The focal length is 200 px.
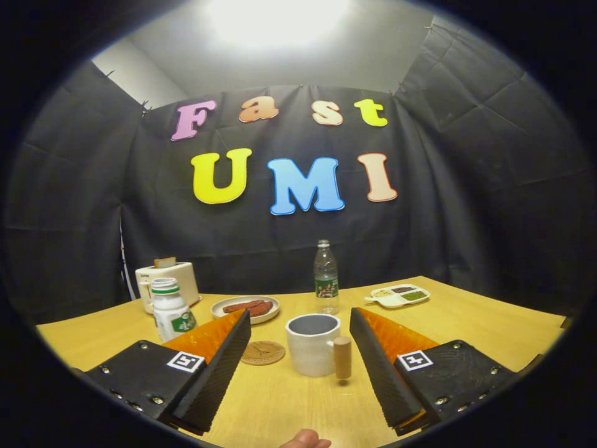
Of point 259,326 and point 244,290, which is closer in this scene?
point 259,326

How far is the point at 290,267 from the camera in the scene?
2.898ft

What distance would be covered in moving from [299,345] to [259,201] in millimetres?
780

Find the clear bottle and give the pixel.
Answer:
(326, 277)

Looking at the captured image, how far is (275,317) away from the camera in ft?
1.553

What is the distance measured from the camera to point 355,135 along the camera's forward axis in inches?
38.37

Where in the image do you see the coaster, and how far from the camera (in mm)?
(263,353), 284 mm

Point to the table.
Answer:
(485, 323)

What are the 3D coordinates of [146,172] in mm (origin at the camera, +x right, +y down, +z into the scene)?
(-829, -334, 849)

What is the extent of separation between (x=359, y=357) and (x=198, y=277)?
81.9 centimetres

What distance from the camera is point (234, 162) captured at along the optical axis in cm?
93.4

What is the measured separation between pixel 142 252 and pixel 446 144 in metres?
1.721

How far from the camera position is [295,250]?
0.895m

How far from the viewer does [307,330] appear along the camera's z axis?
0.279 m

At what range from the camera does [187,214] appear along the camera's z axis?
0.872 meters

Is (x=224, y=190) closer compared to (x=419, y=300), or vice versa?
(x=419, y=300)

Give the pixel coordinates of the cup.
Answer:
(312, 352)

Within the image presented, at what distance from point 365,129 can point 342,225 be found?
2.111ft

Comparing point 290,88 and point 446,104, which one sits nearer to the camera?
point 446,104

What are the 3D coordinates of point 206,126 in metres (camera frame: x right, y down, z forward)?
(-0.529, -0.646, 0.953)

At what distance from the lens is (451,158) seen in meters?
0.800
